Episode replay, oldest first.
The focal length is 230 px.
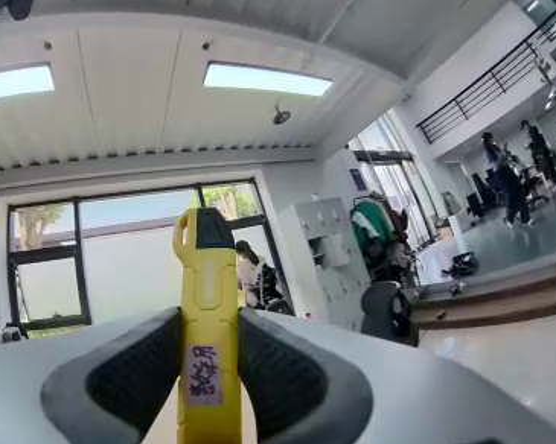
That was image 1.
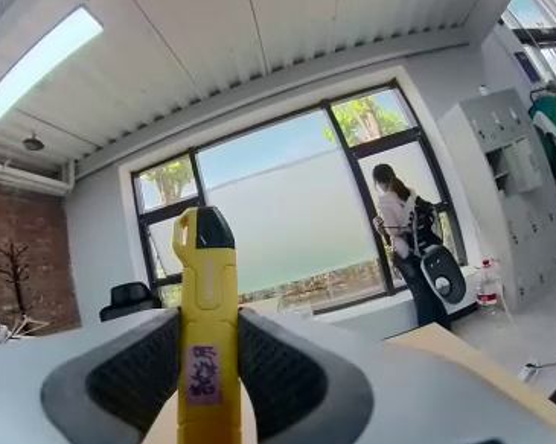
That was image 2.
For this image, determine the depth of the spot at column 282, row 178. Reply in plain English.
Roughly 2.6 m from the viewpoint.
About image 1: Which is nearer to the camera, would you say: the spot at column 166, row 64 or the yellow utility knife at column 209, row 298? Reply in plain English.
The nearer one is the yellow utility knife at column 209, row 298.
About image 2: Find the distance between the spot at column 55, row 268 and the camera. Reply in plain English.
The spot at column 55, row 268 sits about 2.1 m away.
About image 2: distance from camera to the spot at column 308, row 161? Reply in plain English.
It's roughly 2.6 m from the lens.
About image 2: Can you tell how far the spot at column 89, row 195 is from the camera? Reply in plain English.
I'd say 2.4 m.
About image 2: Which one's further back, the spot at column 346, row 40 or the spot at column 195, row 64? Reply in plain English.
The spot at column 346, row 40, by depth.
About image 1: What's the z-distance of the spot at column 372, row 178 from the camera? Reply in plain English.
The depth is 4.9 m.
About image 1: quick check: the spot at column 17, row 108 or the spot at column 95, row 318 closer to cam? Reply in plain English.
The spot at column 17, row 108 is in front.
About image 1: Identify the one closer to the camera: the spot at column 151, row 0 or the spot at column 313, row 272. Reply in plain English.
The spot at column 151, row 0 is closer.
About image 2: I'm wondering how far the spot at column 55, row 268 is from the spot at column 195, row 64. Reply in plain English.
It's about 3.0 m.
